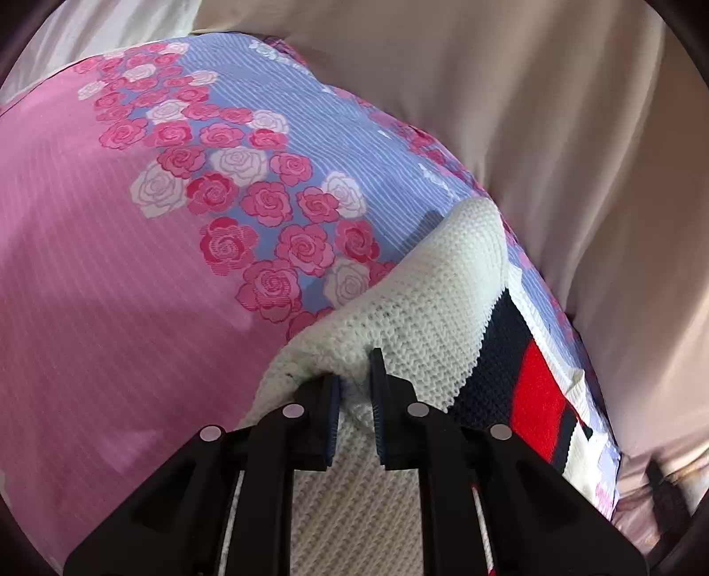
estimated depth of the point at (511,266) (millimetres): 237
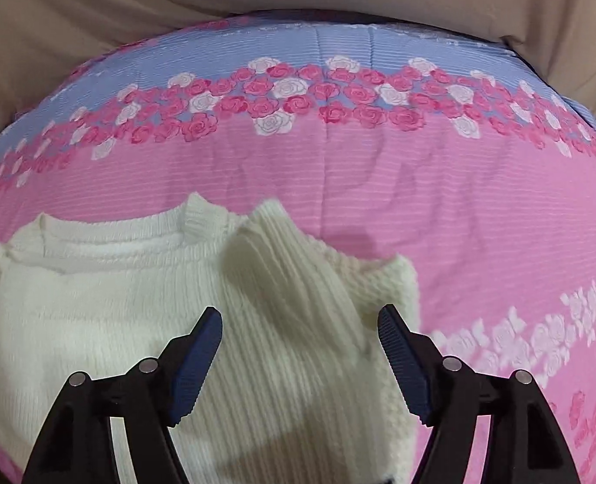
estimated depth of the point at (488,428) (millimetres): 114
